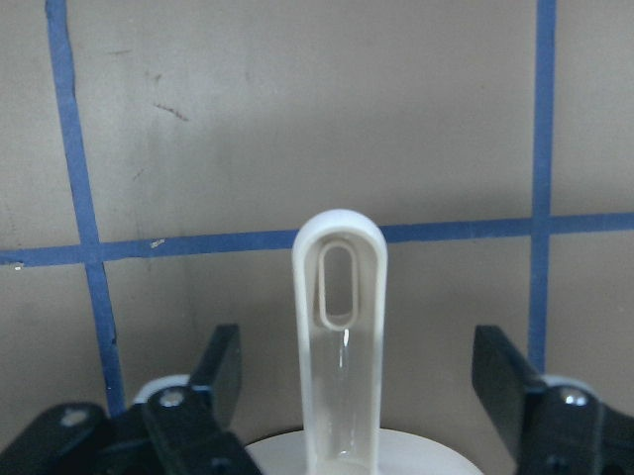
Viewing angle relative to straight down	8 deg
